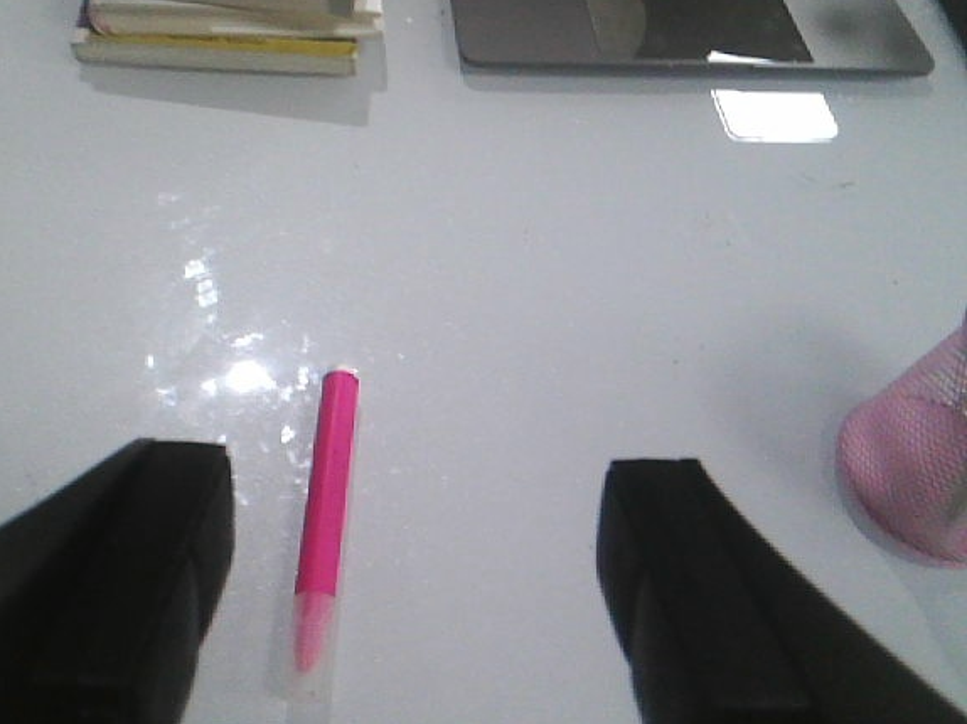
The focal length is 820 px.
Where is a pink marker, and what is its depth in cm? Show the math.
Location: (332, 450)
Edges: (306, 675), (340, 368)
Apparent span = √((340 - 306)² + (675 - 368)²) = 309 px
Physical span ≈ 11.9 cm
Distance from the camera = focal length × physical span / apparent span = 820 × 11.9 / 309 = 31.6 cm
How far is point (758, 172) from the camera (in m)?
0.47
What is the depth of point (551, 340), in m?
0.39
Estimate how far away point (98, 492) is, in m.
0.10
